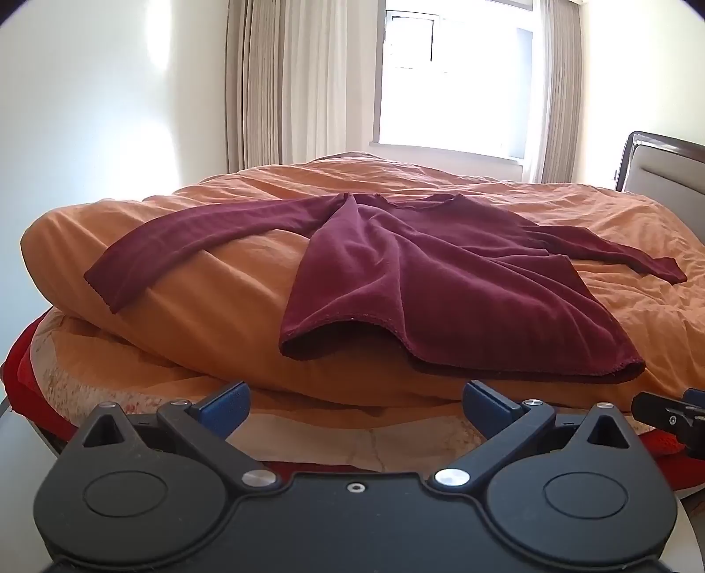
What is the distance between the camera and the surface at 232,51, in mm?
2210 millimeters

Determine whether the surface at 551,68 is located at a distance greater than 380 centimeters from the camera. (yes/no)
No

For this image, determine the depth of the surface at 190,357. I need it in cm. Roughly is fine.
30 centimeters

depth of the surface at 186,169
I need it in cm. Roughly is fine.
213 centimeters

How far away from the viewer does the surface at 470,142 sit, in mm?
3063 millimeters

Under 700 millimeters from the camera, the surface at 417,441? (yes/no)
Yes

